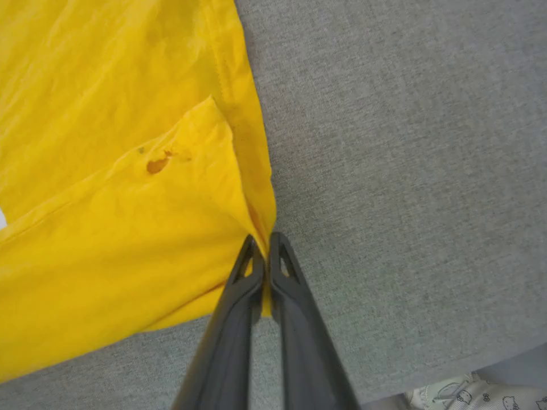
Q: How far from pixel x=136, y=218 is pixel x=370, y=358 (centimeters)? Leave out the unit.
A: 13
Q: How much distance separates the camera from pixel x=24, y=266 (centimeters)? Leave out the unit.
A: 13
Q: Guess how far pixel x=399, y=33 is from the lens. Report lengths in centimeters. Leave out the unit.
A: 14
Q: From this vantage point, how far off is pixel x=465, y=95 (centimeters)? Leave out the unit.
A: 14
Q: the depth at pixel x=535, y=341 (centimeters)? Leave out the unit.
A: 13
